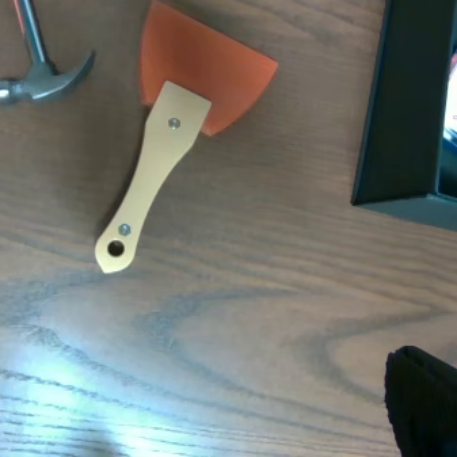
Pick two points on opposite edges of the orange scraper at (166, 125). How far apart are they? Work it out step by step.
True size ~ 17.4 cm
Opposite edges: (97, 260), (216, 31)
Size in pixels = sqrt((216 - 97)**2 + (260 - 31)**2) = 258 px
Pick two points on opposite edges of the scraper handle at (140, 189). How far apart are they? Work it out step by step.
True size ~ 12.5 cm
Opposite edges: (101, 267), (189, 93)
Size in pixels = sqrt((189 - 101)**2 + (267 - 93)**2) = 195 px
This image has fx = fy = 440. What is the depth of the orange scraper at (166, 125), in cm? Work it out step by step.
Depth = focal length * true size / size in pixels = 440 * 17.4 / 258 = 29.7 cm
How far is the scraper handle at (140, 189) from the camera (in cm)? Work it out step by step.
Depth = focal length * true size / size in pixels = 440 * 12.5 / 195 = 28.2 cm
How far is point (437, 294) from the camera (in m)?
0.315
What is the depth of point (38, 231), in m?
0.283
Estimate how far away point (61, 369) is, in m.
0.278
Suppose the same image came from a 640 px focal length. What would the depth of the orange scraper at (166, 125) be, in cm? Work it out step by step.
Depth = focal length * true size / size in pixels = 640 * 17.4 / 258 = 43.2 cm
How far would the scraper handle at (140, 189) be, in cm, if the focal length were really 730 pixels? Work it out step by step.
Depth = focal length * true size / size in pixels = 730 * 12.5 / 195 = 46.8 cm
